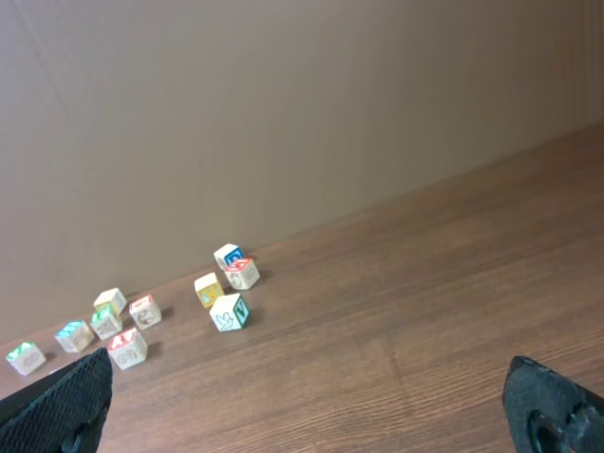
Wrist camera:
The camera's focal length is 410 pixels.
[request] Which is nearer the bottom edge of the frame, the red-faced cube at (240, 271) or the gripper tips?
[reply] the gripper tips
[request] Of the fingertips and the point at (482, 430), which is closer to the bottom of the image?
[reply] the point at (482, 430)
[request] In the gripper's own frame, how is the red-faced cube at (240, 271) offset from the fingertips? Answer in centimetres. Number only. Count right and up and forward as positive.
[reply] [-9.0, -20.3, 38.6]
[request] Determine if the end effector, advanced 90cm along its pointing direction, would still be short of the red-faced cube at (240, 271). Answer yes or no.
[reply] no
